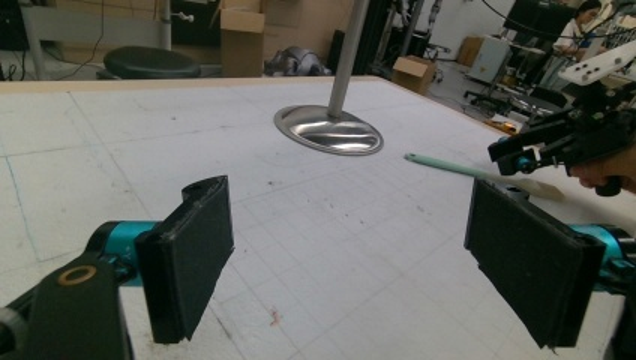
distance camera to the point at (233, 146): 34 cm
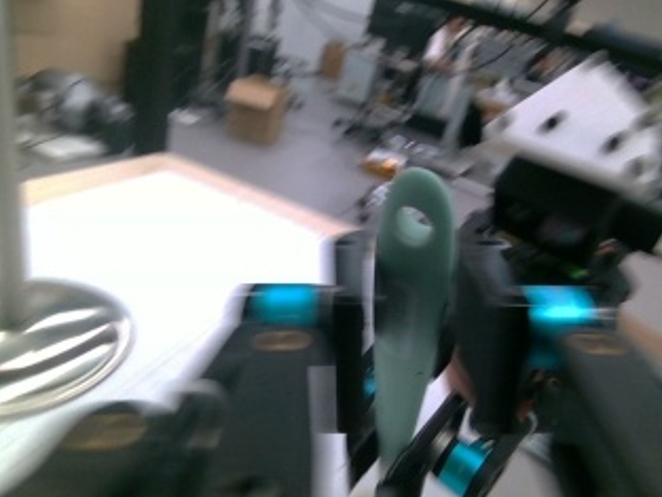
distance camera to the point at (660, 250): 15 cm
